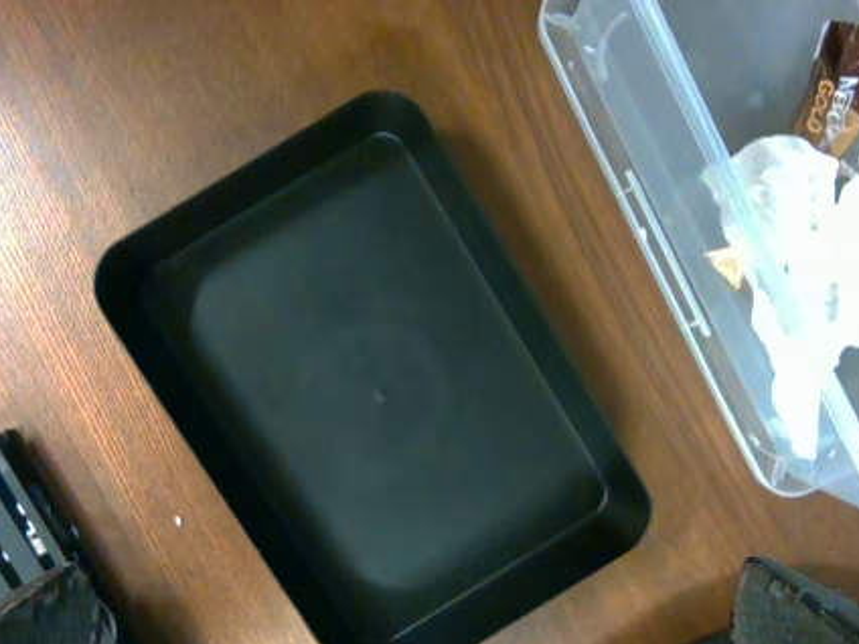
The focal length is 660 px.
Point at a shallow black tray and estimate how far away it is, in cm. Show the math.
Pixel: (323, 312)
Edges: (237, 170), (513, 618)
Apparent size = √((513 - 237)² + (618 - 170)²) = 526 px
Real size ≈ 28.1 cm
Distance from the camera = focal length × real size / apparent size = 660 × 28.1 / 526 = 35.3 cm
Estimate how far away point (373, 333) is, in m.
0.367
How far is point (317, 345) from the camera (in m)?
0.366
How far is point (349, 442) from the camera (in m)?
0.370
